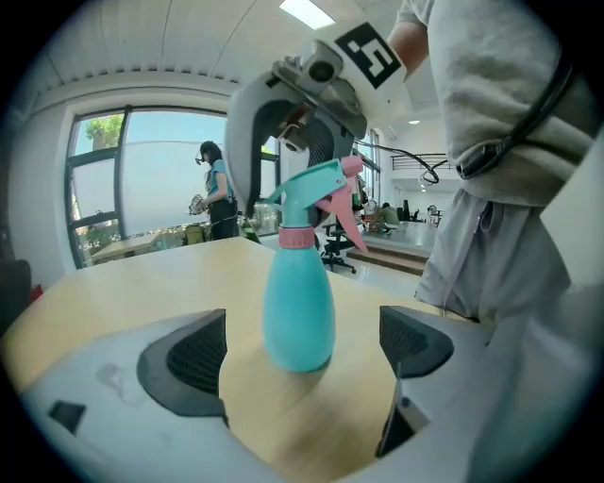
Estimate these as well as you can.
Which is closest to the camera between pixel x=285, y=170 and pixel x=186, y=217? -> pixel x=186, y=217
Where along the depth axis is pixel x=176, y=178, counting from the camera? -> 1.5 metres
Estimate the distance between the camera and pixel x=223, y=126. -> 1.7 metres
Pixel x=174, y=216 — depth? -> 1.6 metres
What distance is pixel x=359, y=206 from the camera at? -> 3.5 metres
How far off is pixel x=263, y=234 from whoever took this picture? -> 2.7 metres
Not the pixel distance, the real one: how far is pixel x=263, y=234 from pixel x=176, y=178? -> 1.7 metres
